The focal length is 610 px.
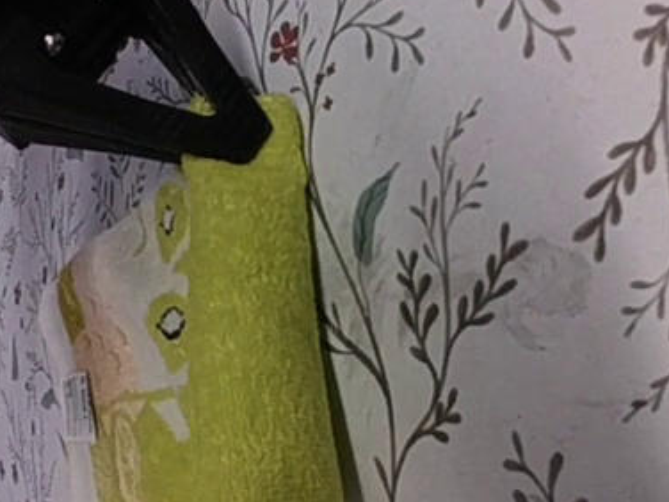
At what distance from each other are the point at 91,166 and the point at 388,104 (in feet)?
0.628

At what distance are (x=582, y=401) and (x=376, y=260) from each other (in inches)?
2.47

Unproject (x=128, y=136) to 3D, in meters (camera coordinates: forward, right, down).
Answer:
(0.154, -0.055, -0.030)

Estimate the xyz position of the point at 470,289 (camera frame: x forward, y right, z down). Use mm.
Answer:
(133, 30, 9)

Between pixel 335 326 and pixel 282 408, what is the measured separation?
0.090 feet

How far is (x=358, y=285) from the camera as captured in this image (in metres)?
0.156

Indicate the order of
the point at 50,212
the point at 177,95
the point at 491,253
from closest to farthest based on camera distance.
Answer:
the point at 491,253 → the point at 177,95 → the point at 50,212

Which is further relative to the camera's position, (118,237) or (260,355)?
(118,237)

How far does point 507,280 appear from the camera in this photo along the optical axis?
0.126 meters

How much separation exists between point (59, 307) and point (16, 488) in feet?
0.610

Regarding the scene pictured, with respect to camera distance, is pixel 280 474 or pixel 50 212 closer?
pixel 280 474

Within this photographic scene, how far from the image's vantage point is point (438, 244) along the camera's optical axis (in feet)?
0.459

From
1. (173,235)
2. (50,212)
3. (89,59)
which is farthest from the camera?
(50,212)

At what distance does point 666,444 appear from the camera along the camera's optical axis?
0.323ft

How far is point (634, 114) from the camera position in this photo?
0.356ft

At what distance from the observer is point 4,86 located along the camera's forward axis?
13.4 centimetres

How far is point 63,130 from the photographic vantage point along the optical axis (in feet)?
0.516

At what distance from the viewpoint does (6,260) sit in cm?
39.0

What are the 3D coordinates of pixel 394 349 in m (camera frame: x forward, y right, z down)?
(0.146, 0.014, 0.024)

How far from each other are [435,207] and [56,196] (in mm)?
257

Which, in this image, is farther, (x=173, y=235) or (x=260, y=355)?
(x=173, y=235)

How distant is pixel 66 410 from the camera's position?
256 millimetres
